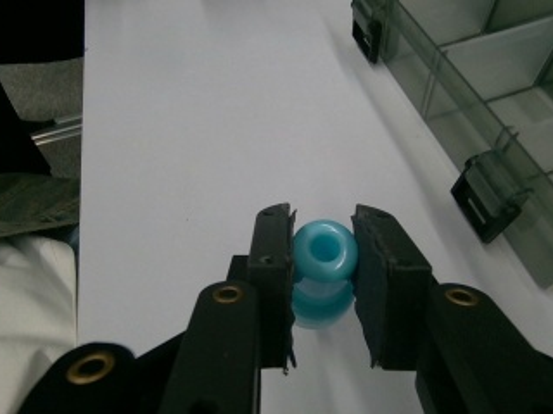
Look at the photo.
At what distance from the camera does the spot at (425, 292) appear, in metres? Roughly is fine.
0.07 m
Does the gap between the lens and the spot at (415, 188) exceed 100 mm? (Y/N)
Y
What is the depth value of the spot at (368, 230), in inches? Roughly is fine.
3 in
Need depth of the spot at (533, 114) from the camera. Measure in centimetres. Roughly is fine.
18 cm
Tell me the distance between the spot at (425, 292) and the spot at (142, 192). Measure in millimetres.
155 mm
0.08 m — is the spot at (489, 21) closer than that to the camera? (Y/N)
N
